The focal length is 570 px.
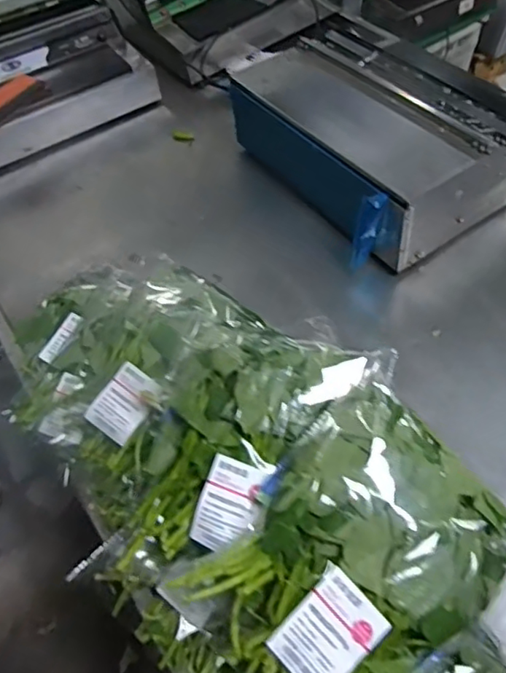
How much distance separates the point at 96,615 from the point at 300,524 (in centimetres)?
118.1

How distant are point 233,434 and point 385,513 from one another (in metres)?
0.163

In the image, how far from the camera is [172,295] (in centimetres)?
72.9

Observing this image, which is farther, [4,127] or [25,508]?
[25,508]

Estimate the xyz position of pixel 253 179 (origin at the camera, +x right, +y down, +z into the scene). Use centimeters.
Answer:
(0.1, -32.4, 114.2)

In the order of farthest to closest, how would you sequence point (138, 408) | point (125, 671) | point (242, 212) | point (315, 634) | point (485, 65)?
1. point (485, 65)
2. point (125, 671)
3. point (242, 212)
4. point (138, 408)
5. point (315, 634)

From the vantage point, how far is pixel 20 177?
3.924ft

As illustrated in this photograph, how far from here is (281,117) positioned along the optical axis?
963 millimetres

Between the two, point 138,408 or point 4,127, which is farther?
point 4,127

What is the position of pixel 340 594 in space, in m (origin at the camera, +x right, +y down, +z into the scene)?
(0.071, 0.208, 0.474)

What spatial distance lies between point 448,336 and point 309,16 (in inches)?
39.25

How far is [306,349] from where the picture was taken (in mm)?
586

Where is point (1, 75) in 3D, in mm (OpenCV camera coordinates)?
(-551, -576, 1234)

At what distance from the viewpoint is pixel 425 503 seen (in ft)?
1.607

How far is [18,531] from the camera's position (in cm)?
157.4

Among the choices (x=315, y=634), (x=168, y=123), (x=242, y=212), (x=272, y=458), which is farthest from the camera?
(x=168, y=123)

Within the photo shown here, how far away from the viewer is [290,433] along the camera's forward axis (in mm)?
547

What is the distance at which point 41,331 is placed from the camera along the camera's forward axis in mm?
869

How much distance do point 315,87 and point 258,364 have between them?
0.672 meters

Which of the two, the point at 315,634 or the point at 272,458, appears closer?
the point at 315,634

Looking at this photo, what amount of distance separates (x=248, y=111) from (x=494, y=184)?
492 millimetres

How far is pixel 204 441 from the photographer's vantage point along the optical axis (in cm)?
57.3

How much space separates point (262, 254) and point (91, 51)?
69.0cm
